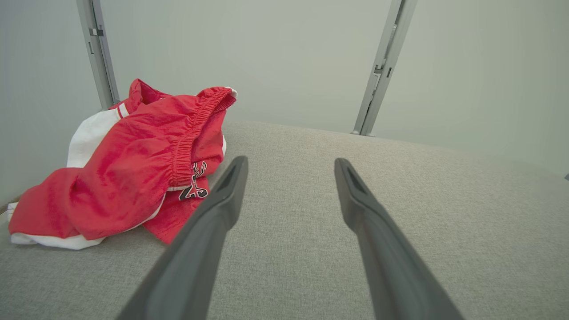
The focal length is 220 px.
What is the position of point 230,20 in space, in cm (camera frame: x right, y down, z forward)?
(-17.7, -44.9, 72.0)

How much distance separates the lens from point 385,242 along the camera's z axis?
6.6 centimetres

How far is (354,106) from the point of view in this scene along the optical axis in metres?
0.851

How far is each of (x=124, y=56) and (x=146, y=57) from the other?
3.39 inches

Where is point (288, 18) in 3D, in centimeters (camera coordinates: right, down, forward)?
(1.6, -44.9, 71.0)

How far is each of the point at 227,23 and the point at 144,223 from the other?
72.3cm

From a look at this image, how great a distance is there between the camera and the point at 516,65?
2.386ft

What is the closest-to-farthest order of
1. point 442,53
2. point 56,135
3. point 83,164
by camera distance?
point 83,164, point 56,135, point 442,53

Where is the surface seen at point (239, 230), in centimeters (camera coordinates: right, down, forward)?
(-5.0, 8.8, 24.5)

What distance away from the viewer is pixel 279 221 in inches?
10.32

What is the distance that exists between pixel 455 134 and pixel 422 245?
2.781 ft

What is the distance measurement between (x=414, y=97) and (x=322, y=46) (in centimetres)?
40.1

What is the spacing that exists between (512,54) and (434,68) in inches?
10.79

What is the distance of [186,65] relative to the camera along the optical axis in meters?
0.801

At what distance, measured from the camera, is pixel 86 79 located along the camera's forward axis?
0.663m

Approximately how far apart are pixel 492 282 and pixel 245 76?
82.1cm

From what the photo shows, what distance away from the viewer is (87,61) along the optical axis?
0.655m

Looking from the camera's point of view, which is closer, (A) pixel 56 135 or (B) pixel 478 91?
(A) pixel 56 135

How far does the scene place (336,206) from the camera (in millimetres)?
291

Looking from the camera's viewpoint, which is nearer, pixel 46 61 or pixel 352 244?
pixel 352 244

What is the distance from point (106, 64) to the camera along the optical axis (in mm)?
797

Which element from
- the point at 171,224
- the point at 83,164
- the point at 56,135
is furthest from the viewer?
the point at 56,135

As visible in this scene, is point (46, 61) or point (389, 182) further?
point (46, 61)
